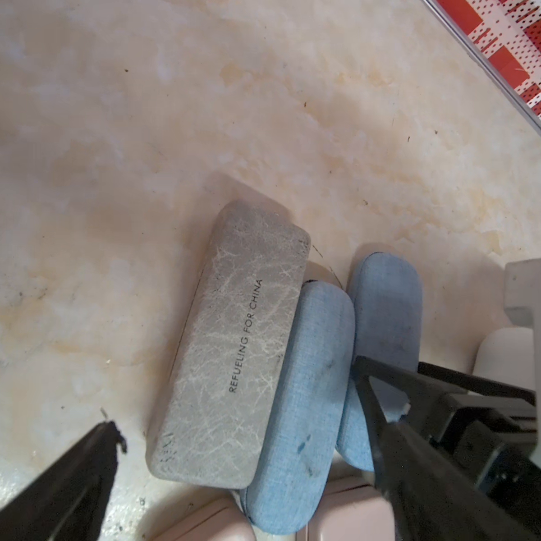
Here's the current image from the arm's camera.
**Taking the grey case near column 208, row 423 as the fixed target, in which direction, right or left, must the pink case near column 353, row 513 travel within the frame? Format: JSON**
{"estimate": "left"}

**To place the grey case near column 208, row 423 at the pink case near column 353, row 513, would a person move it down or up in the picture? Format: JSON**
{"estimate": "down"}

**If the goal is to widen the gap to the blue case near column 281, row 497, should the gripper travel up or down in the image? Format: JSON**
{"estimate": "up"}

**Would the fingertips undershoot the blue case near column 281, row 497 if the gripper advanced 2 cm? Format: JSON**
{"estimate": true}

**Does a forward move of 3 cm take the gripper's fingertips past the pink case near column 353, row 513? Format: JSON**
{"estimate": false}

